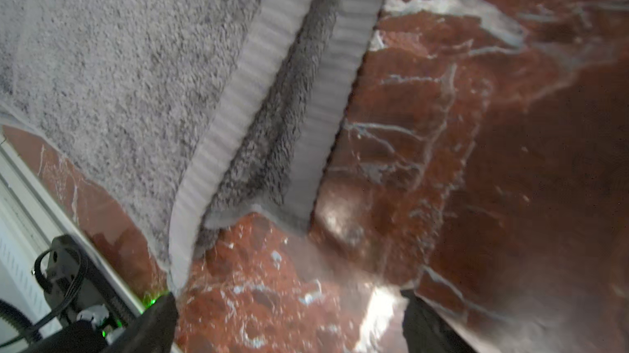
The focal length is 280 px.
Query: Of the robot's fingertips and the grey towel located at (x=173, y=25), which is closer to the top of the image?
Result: the grey towel located at (x=173, y=25)
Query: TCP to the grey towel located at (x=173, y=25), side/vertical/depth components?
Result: 1.9 inches to the left, 3.1 inches up and 2.9 inches forward
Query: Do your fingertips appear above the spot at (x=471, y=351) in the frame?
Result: yes
